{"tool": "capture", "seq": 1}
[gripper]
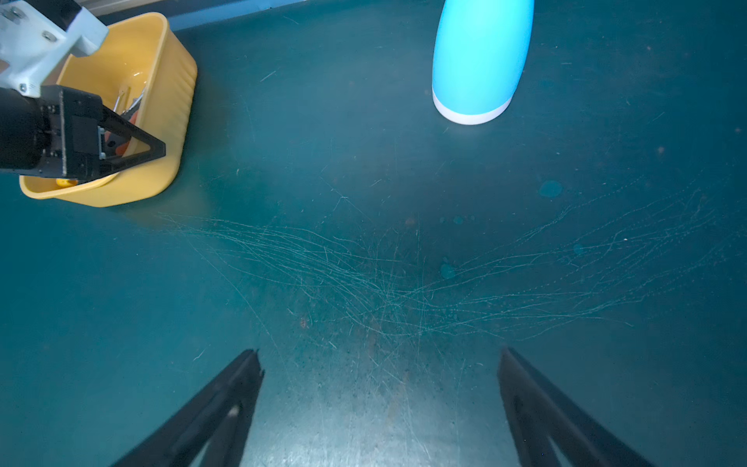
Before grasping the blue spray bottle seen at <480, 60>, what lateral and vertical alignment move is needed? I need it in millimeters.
right by 88, up by 105
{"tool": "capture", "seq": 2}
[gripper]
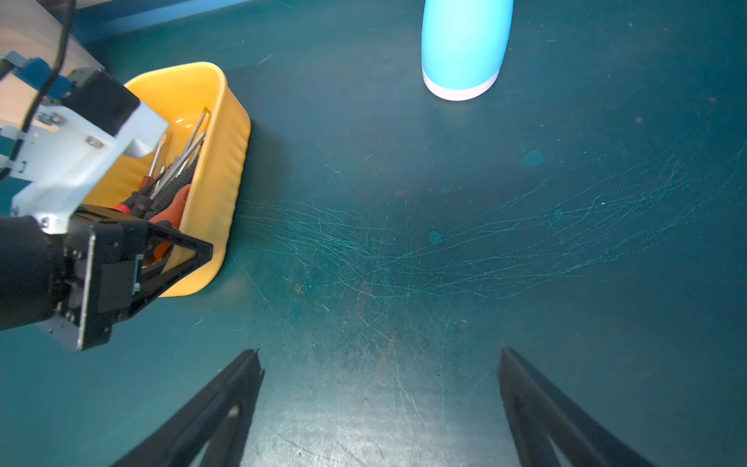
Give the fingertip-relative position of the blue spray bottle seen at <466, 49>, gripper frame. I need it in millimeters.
right by 82, up by 115, forward by 216
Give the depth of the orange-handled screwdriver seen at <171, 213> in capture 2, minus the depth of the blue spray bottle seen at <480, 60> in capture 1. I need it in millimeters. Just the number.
39
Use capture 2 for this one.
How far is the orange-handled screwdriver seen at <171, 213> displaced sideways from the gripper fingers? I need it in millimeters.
left by 198
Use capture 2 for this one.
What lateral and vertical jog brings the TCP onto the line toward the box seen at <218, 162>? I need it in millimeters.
left by 162, up by 21
